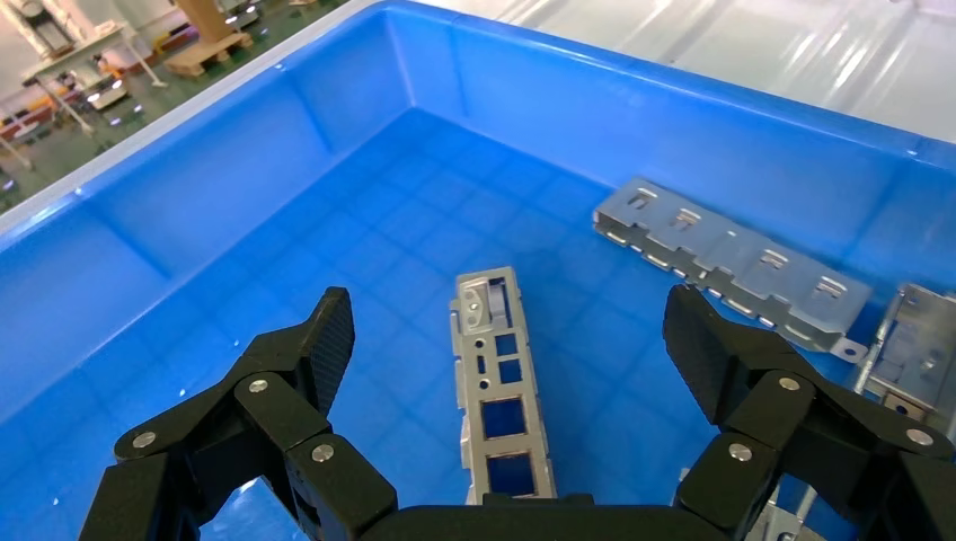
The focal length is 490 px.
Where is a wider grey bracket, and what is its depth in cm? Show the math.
Position in the image: (733, 257)
Opposite edges: (721, 299), (754, 230)
Size in the image = sqrt((754 - 721)**2 + (299 - 230)**2) = 76 px
True size ~ 3.5 cm
Depth = focal length * true size / size in the image = 490 * 3.5 / 76 = 22.6 cm
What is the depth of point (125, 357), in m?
0.253
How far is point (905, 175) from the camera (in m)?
0.170
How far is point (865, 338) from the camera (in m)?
0.190
